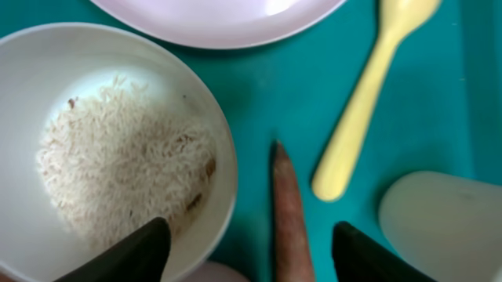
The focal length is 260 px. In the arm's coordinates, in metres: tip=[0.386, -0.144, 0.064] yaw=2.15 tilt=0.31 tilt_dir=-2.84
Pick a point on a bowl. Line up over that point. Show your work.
Bowl: pixel (63, 58)
Spot straight below the gripper: (240, 177)
Offset right in the image ≈ -0.080 m
Offset up in the image ≈ 0.066 m
Image right, in the arm's axes = (cos(yaw), sin(yaw)) = (cos(2.15), sin(2.15)) = (-0.547, 0.837)
Image up, in the arm's axes = (-sin(yaw), cos(yaw)) = (-0.837, -0.547)
Move = offset right × image right + offset up × image up = -0.080 × (-0.547, 0.837) + 0.066 × (-0.837, -0.547) = (-0.011, -0.103) m
Target = tip + move = (0.386, -0.144) + (-0.011, -0.103) = (0.375, -0.247) m
Distance to move = √((-0.011)² + (-0.103)²) = 0.104 m
Lined up before moving (within 0.02 m)? 0.104 ≥ 0.02, so no
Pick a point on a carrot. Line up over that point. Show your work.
Carrot: pixel (293, 262)
Spot straight below the gripper: (240, 177)
Offset right in the image ≈ 0.031 m
Offset up in the image ≈ -0.049 m
Image right, in the arm's axes = (cos(yaw), sin(yaw)) = (cos(2.15), sin(2.15)) = (-0.547, 0.837)
Image up, in the arm's axes = (-sin(yaw), cos(yaw)) = (-0.837, -0.547)
Move = offset right × image right + offset up × image up = 0.031 × (-0.547, 0.837) + (-0.049) × (-0.837, -0.547) = (0.024, 0.053) m
Target = tip + move = (0.386, -0.144) + (0.024, 0.053) = (0.410, -0.091) m
Distance to move = √(0.024² + 0.053²) = 0.058 m
Lined up before moving (within 0.02 m)? 0.058 ≥ 0.02, so no
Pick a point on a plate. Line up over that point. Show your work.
Plate: pixel (201, 23)
Spot straight below the gripper: (240, 177)
Offset right in the image ≈ -0.022 m
Offset up in the image ≈ 0.089 m
Image right, in the arm's axes = (cos(yaw), sin(yaw)) = (cos(2.15), sin(2.15)) = (-0.547, 0.837)
Image up, in the arm's axes = (-sin(yaw), cos(yaw)) = (-0.837, -0.547)
Move = offset right × image right + offset up × image up = -0.022 × (-0.547, 0.837) + 0.089 × (-0.837, -0.547) = (-0.062, -0.067) m
Target = tip + move = (0.386, -0.144) + (-0.062, -0.067) = (0.324, -0.211) m
Distance to move = √((-0.062)² + (-0.067)²) = 0.091 m
Lined up before moving (within 0.02 m)? 0.091 ≥ 0.02, so no
